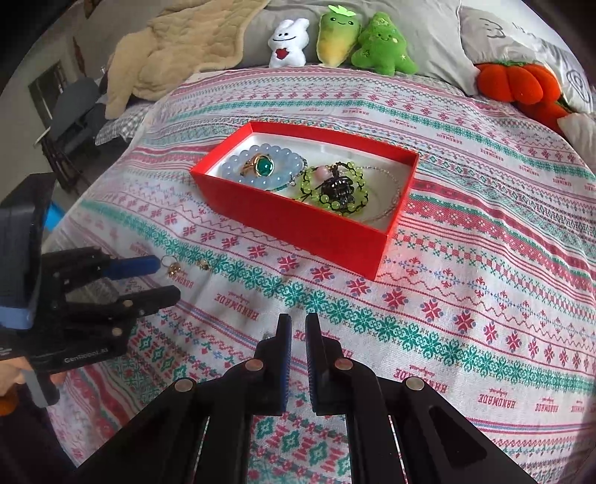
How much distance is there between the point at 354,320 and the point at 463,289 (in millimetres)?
90

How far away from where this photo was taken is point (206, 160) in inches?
7.53

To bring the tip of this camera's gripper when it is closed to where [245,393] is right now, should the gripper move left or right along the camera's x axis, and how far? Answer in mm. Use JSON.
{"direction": "left", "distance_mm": 19}

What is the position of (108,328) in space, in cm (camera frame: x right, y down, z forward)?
(-11.4, 4.0, 9.8)

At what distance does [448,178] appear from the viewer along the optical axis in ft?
0.63

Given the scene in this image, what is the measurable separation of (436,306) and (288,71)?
48.9 centimetres

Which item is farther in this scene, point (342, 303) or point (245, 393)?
point (342, 303)

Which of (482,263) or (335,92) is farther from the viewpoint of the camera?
(335,92)

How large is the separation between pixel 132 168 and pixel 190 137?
4.42 inches

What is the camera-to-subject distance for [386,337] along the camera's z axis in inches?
5.33

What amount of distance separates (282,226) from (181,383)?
130mm

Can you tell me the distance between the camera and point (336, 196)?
153 mm

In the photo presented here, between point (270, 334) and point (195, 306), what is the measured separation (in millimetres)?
68

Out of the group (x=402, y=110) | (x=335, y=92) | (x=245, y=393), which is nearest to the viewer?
(x=245, y=393)

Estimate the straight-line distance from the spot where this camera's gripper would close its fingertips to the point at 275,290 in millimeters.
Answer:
44

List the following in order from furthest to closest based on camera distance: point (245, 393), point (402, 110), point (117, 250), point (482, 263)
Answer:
1. point (402, 110)
2. point (117, 250)
3. point (482, 263)
4. point (245, 393)

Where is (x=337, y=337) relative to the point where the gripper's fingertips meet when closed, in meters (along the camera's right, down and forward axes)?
(0.024, 0.013, 0.013)

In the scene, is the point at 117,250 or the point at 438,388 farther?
the point at 117,250

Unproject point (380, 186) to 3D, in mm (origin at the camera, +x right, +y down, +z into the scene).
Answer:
(60, -56, 156)

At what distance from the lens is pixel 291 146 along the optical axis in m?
0.20

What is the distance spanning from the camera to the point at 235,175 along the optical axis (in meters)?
0.19

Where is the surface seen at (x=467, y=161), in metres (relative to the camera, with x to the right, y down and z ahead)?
(0.219, -0.131, 0.218)

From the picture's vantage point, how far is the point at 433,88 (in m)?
0.28

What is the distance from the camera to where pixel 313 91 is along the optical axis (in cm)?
31.9

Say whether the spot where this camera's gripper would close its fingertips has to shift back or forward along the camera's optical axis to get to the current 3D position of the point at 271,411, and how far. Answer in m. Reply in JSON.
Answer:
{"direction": "back", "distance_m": 0.064}

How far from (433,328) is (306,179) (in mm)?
145

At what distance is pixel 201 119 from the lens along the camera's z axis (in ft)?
1.06
